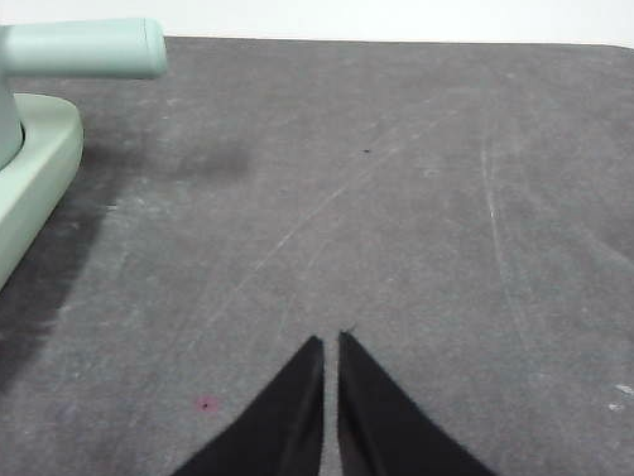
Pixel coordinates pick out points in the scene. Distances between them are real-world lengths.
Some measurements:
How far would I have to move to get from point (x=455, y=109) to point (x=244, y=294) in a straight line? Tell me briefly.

30.9 centimeters

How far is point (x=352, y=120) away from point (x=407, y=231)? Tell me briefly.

About 17.0 centimeters apart.

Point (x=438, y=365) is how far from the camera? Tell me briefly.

Around 27.2 centimeters.

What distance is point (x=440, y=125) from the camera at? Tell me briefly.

About 49.1 centimeters from the camera.

